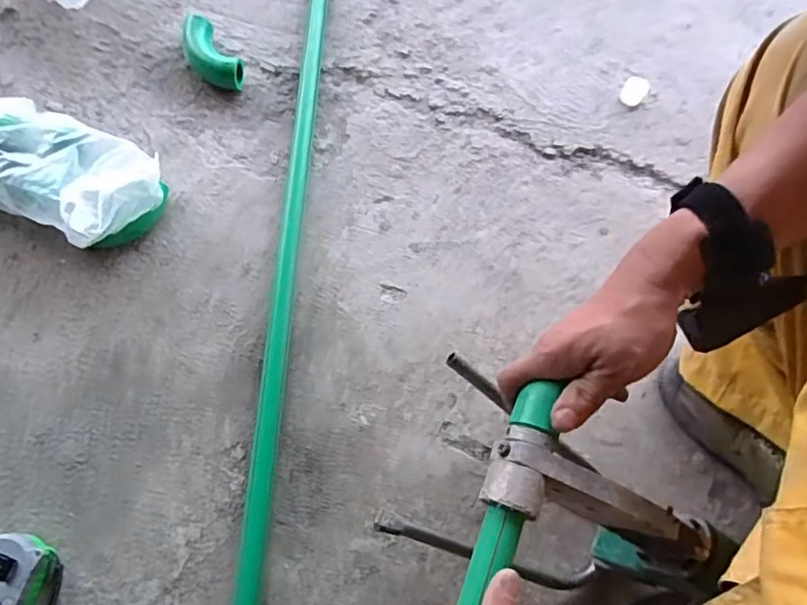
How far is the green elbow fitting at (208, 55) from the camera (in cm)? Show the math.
Endpoints: (184, 21), (241, 91)
Actual size ≈ 11.4 cm
Apparent size = √((241 - 184)² + (91 - 21)²) = 90 px
Focal length ≈ 570 px
Depth = focal length · actual size / apparent size = 570 · 11.4 / 90 = 72.2 cm
